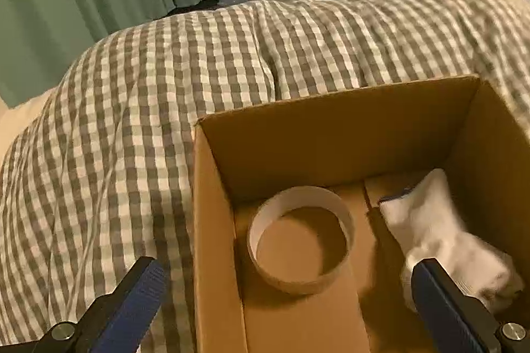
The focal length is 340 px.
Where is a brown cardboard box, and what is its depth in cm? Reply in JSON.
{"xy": [344, 352], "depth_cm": 22.1}
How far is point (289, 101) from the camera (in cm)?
22.1
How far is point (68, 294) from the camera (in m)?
0.242
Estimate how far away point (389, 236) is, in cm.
27.3
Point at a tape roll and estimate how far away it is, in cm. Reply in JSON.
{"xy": [307, 195], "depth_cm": 28.1}
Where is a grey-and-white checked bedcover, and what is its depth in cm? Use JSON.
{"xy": [93, 188], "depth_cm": 27.2}
